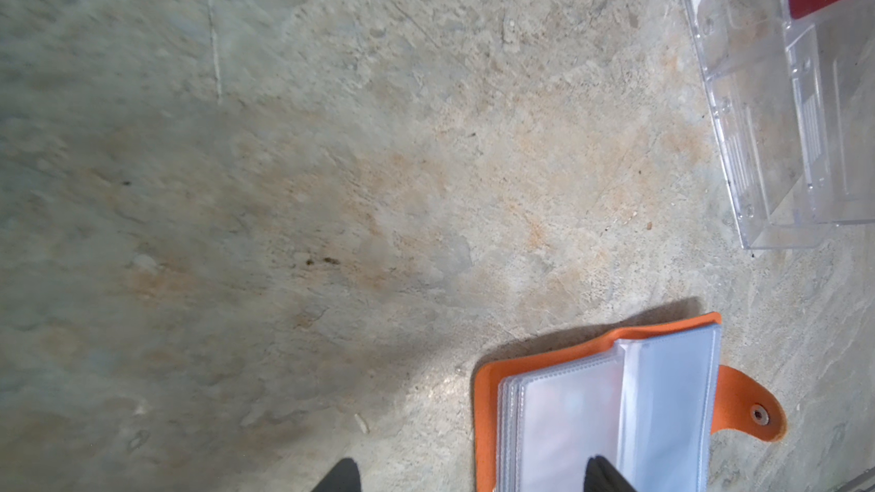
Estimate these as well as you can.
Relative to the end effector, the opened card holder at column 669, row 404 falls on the right.
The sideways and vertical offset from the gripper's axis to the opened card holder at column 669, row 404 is 101mm to the right and 43mm down.
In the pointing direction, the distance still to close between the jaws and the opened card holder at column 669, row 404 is 65mm.
